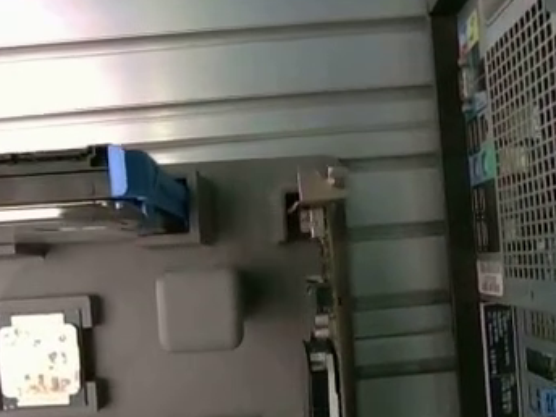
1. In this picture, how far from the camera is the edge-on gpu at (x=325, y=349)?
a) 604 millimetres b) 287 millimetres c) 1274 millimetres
b)
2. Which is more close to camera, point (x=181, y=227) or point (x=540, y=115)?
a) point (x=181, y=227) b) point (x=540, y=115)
b)
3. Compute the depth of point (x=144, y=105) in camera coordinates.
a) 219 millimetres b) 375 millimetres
b)
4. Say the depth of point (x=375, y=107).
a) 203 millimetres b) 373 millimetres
b)
